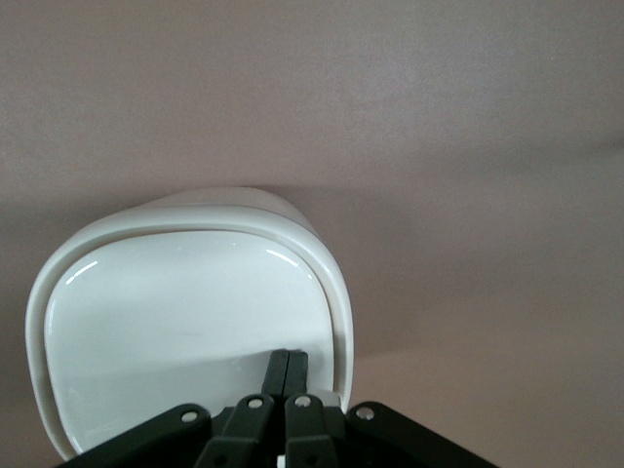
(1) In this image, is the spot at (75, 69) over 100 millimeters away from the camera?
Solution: yes
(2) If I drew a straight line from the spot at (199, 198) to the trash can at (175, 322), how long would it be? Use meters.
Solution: approx 0.100 meters
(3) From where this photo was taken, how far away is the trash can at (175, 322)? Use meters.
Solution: Around 0.142 meters.
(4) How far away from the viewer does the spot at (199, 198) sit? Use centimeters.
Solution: 22.4 centimeters.
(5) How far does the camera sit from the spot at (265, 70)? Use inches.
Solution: I'd say 9.7 inches.
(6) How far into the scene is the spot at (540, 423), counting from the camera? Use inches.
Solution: I'd say 13.4 inches.
